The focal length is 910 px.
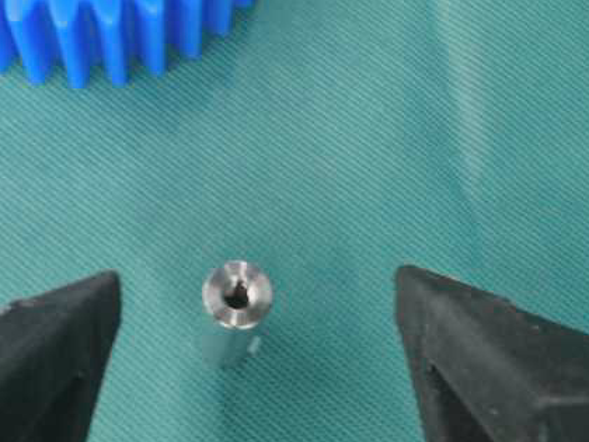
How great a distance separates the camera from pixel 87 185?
0.186m

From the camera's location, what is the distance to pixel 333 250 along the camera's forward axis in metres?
0.187

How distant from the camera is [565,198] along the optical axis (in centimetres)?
19.4

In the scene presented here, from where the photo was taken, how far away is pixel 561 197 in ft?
0.638

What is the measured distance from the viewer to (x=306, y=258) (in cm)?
18.6

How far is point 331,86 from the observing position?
0.198 meters

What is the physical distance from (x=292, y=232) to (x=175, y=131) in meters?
0.032

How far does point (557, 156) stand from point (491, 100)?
1.8 cm

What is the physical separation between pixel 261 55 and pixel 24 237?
0.063m

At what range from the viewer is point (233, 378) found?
17.8cm

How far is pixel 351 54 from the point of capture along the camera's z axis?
0.657 ft

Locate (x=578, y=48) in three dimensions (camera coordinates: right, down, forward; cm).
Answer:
(6.3, -3.8, 20.5)

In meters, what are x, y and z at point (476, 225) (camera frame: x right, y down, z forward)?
(0.038, 0.001, 0.191)

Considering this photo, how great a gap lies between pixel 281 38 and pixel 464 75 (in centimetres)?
4.1

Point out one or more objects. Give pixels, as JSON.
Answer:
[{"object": "pin", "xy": [236, 309]}]
